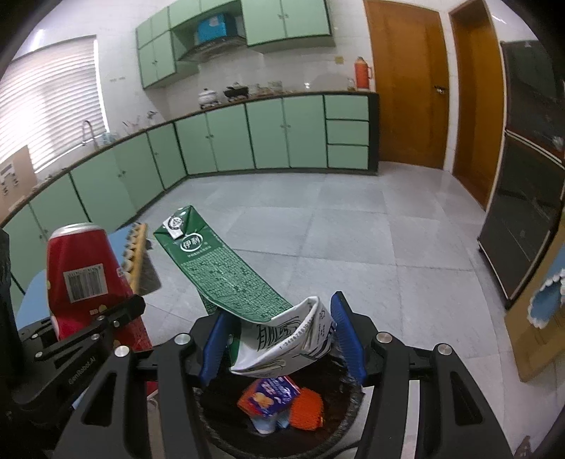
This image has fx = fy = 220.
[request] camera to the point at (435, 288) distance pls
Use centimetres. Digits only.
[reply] 78.9
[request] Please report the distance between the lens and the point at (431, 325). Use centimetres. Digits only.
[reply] 65.8
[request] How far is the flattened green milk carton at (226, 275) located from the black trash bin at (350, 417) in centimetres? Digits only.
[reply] 36.3
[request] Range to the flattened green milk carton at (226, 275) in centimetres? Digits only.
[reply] 11.9
